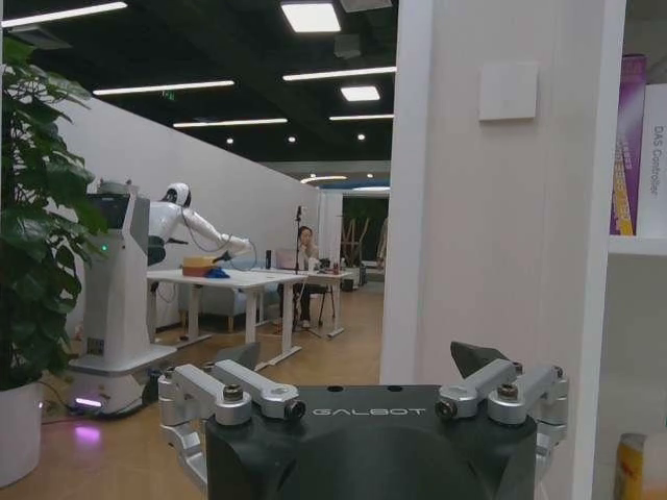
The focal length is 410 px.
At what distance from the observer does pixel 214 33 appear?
5114 mm

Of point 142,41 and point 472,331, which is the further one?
point 142,41

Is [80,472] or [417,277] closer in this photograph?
[417,277]

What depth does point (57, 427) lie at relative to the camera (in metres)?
2.212

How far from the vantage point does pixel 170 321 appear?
14.606ft

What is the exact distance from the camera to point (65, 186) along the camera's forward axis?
1693 mm

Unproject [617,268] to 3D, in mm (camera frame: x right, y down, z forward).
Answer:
(432, 22, 621)

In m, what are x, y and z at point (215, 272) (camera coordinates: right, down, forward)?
(-0.937, 0.145, 3.234)

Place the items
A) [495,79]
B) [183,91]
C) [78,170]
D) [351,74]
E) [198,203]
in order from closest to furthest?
[495,79] < [78,170] < [198,203] < [351,74] < [183,91]

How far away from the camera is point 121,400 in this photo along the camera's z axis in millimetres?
2323

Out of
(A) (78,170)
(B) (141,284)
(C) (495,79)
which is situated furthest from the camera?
(B) (141,284)

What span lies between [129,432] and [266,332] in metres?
2.444

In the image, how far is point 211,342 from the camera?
4.077 m

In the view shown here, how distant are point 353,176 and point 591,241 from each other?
6.360 meters

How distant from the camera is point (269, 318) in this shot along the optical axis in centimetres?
528.1

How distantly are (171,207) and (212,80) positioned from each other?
4.600 meters

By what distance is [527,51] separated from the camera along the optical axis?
0.667m

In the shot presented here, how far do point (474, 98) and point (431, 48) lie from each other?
0.119 meters

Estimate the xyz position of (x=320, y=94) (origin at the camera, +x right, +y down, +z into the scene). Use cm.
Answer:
(-24.2, -282.2, 723.9)

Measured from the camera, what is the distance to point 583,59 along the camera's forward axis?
48.5 cm

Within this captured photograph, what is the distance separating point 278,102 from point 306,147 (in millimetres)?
870

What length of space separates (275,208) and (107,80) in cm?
385.1

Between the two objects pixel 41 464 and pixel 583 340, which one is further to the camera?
pixel 41 464
